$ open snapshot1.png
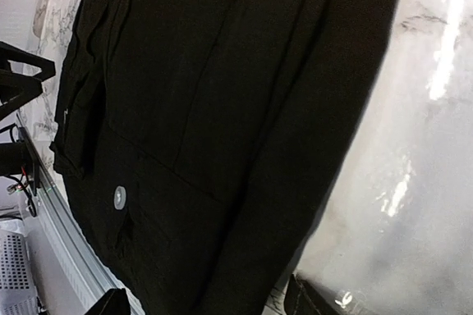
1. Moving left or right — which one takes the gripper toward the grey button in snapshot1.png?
left
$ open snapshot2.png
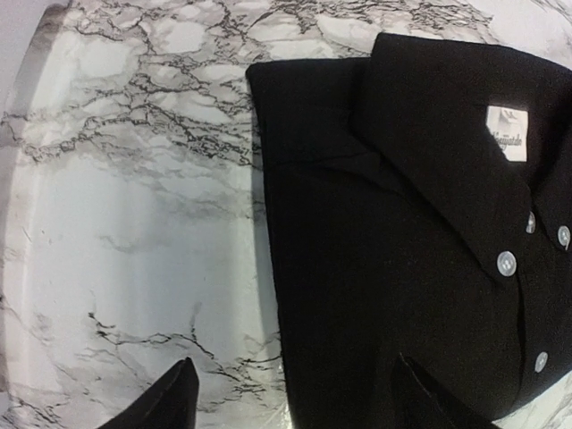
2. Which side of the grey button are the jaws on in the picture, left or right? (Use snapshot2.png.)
left
